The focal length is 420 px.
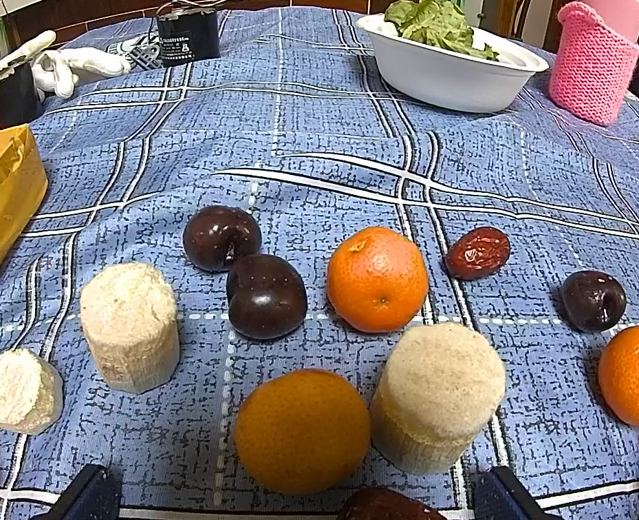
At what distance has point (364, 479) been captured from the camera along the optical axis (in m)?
0.103

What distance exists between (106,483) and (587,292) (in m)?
0.173

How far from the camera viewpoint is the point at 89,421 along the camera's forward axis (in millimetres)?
109

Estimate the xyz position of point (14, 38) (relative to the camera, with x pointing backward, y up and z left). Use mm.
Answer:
(-971, 785, 941)

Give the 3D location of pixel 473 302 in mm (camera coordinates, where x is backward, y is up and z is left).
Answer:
(-154, -14, -59)

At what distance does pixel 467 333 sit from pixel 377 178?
0.106 meters

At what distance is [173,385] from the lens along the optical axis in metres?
0.122

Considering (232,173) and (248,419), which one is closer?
(248,419)

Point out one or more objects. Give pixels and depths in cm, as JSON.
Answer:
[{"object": "pink knitted bottle", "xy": [599, 54], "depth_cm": 29.0}, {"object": "blue checked tablecloth", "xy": [540, 171], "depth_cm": 23.6}]

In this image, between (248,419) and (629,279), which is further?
(629,279)

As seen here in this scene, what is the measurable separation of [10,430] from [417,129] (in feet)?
0.860

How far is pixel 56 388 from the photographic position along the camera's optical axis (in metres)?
0.110

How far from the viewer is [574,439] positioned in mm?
111

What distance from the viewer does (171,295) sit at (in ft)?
0.365

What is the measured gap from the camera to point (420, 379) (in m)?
0.095

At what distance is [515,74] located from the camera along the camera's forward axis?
0.253 m

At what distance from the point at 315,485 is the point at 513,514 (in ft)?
0.156

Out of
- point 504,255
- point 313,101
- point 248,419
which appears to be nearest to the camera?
point 248,419
